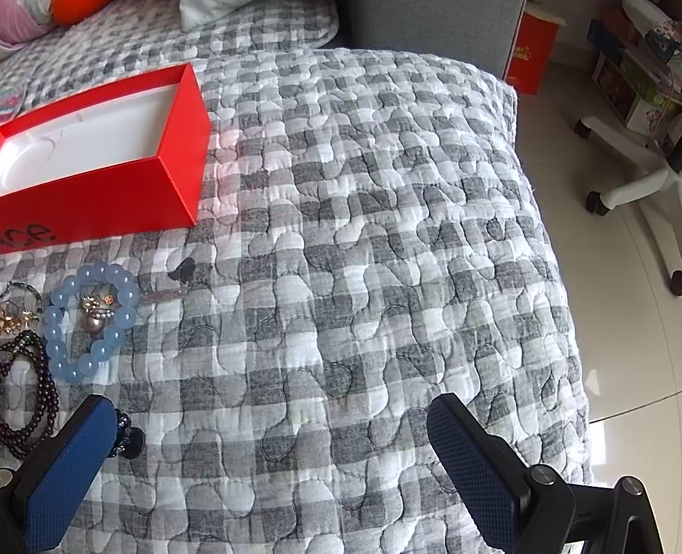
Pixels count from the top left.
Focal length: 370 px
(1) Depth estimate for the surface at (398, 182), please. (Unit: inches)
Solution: Close to 8.6 inches.
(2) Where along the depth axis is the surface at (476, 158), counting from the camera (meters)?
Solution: It's 0.238 meters away.
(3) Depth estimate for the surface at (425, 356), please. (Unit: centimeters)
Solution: That's 17.1 centimeters.
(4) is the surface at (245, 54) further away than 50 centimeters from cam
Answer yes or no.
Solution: No
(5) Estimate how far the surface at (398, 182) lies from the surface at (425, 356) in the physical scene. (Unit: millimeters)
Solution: Close to 106 millimeters.
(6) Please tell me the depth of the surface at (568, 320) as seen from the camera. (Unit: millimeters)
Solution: About 192 millimeters from the camera.
